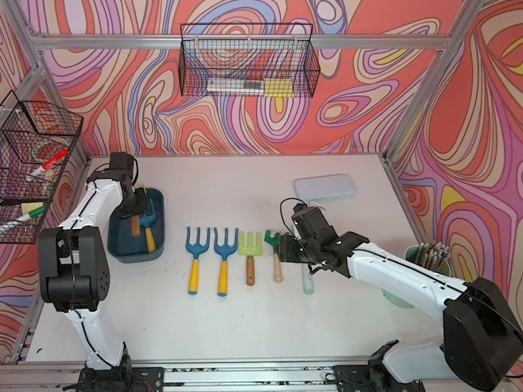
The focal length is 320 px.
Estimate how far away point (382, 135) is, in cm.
121.5
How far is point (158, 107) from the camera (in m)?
1.104
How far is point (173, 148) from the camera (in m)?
1.241
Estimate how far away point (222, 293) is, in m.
0.876
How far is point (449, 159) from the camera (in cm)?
94.1
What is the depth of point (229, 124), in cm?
116.7
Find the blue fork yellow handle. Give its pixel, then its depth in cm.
(224, 250), 98.2 cm
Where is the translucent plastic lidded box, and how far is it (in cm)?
(321, 187), 110.6 cm
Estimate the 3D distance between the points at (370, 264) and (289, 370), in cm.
39.9
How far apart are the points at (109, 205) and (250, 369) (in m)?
0.527
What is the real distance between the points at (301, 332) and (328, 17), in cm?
86.1
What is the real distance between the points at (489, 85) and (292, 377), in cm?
87.5
